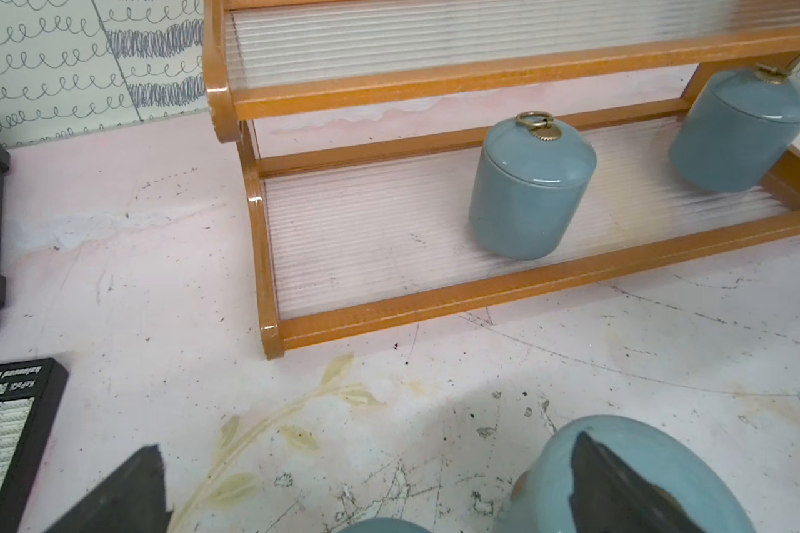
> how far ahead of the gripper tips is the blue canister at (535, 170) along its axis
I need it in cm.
19.8 cm or so.
